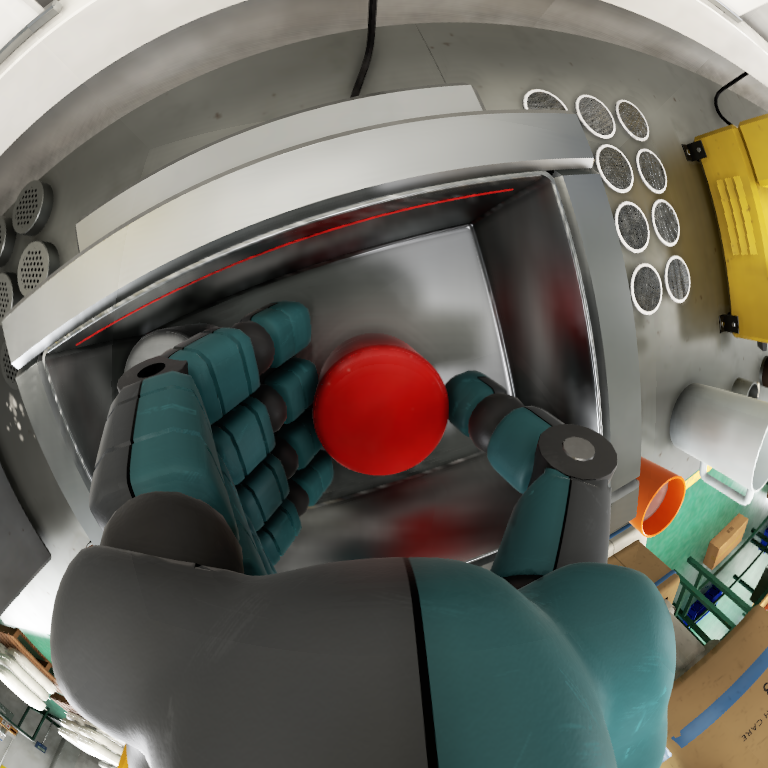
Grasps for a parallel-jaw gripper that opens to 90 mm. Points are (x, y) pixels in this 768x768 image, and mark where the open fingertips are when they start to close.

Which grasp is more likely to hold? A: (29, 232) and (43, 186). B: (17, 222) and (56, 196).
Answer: B

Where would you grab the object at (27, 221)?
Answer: [[26, 242], [47, 176]]

